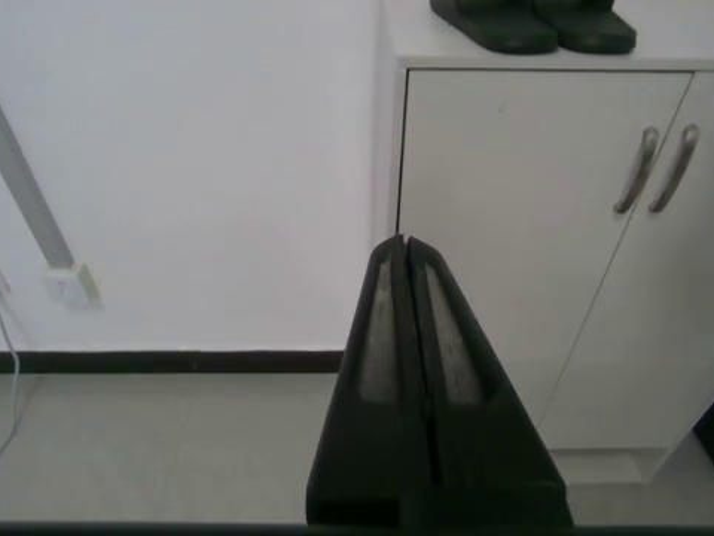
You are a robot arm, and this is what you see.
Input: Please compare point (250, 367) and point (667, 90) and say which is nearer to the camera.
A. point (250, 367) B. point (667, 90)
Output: B.
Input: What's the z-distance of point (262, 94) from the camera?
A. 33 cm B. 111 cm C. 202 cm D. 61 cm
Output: D.
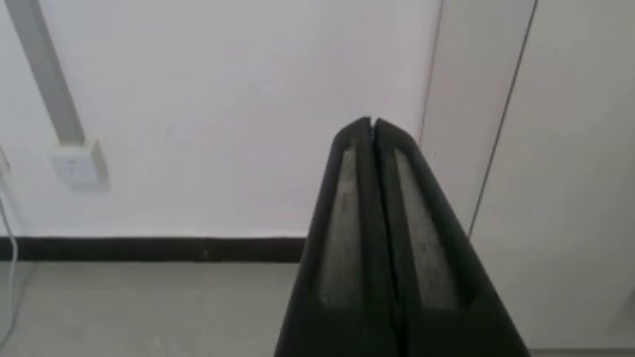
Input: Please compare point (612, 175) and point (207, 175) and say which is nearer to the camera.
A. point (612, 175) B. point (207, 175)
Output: A.
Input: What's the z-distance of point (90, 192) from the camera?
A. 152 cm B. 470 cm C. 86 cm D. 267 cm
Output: C.
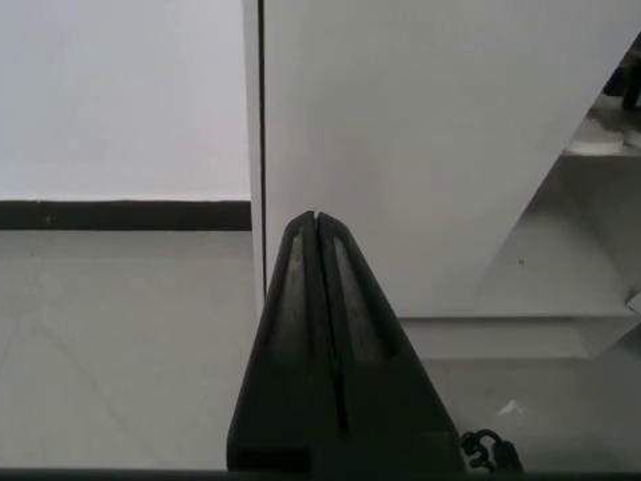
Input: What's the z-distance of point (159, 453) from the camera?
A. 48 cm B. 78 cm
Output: A.
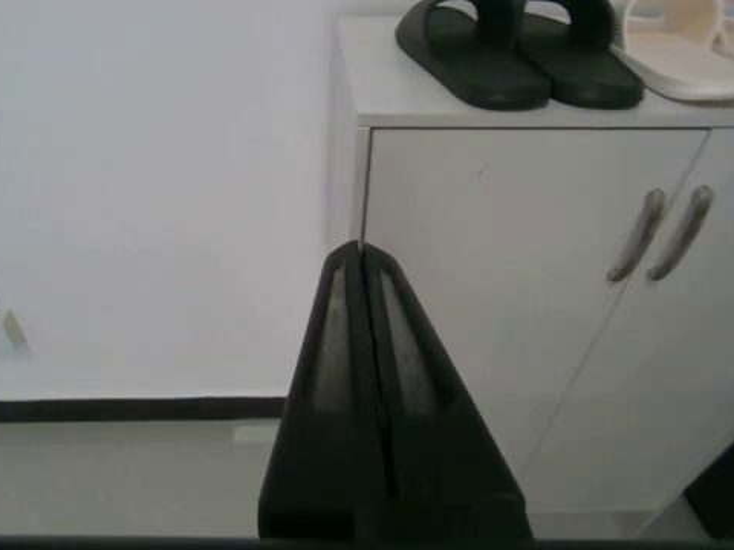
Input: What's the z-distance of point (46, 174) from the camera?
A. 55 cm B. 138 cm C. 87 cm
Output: A.
